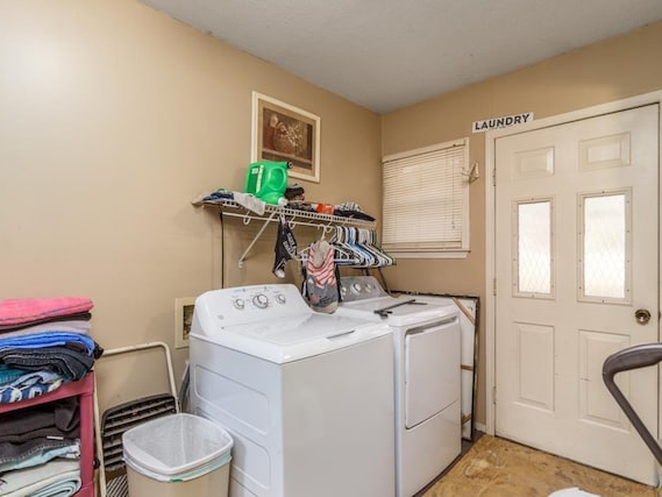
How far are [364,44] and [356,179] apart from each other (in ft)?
3.48

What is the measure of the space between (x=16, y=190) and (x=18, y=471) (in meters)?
1.05

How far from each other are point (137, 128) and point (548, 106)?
2.42 meters

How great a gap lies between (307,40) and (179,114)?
851mm

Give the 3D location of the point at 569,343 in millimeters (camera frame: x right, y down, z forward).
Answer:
(1460, 586, 2279)

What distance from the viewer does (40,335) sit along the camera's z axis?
1204 millimetres

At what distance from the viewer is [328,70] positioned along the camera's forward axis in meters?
2.46

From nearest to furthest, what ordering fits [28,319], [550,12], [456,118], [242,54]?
[28,319] < [550,12] < [242,54] < [456,118]

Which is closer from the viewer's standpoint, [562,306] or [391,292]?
[562,306]

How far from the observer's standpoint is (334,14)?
1883 mm

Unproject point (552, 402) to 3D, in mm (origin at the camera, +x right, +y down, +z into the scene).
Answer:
(1391, 969, 2340)

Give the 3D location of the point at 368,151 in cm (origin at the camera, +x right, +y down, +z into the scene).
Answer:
(31, -82, 312)

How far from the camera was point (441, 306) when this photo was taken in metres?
2.23

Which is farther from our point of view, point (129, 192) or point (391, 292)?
point (391, 292)

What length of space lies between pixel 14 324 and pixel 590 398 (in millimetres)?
2860

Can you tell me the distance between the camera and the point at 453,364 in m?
2.21

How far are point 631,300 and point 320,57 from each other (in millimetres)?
2303

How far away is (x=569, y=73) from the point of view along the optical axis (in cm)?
228

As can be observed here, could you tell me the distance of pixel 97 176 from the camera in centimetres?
166

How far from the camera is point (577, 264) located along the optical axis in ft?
7.40

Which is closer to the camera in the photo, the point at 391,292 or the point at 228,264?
the point at 228,264

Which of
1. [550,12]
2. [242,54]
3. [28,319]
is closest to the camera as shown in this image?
[28,319]

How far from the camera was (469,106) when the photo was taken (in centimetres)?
269
